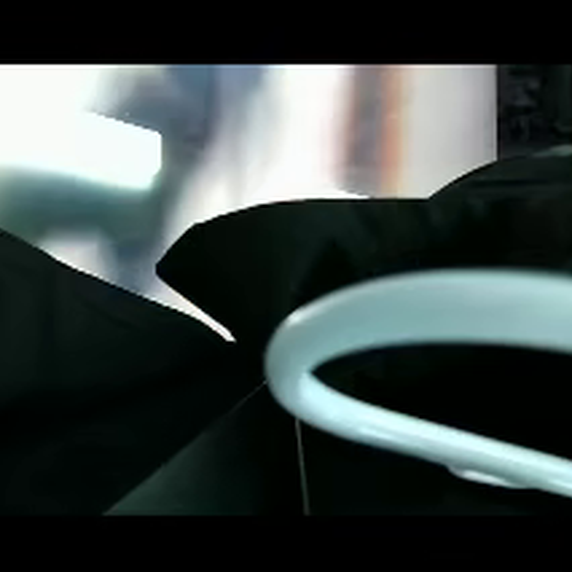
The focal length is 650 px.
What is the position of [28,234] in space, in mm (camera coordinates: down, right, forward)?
(-24, -121, 300)

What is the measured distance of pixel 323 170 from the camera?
0.425m

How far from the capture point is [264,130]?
0.392 m

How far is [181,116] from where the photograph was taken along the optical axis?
13.93 inches

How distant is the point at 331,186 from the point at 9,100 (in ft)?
0.684

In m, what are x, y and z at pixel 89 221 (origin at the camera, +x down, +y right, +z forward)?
(-0.032, -0.097, 0.319)

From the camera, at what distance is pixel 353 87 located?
44.3cm

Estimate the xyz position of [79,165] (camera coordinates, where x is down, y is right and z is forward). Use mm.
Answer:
(-60, -102, 317)

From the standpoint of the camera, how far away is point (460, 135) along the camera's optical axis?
52.6 centimetres

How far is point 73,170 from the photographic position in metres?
0.315

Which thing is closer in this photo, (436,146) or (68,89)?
(68,89)

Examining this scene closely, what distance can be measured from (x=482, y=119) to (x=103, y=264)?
0.363 metres

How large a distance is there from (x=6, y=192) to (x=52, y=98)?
0.170ft

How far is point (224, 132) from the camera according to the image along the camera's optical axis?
372 millimetres

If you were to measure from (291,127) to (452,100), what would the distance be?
0.582 feet

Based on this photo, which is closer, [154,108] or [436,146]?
[154,108]

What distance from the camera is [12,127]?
0.296 meters

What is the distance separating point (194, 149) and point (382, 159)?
15.9 centimetres

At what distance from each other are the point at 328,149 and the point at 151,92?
132 millimetres

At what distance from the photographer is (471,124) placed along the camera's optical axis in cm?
53.7
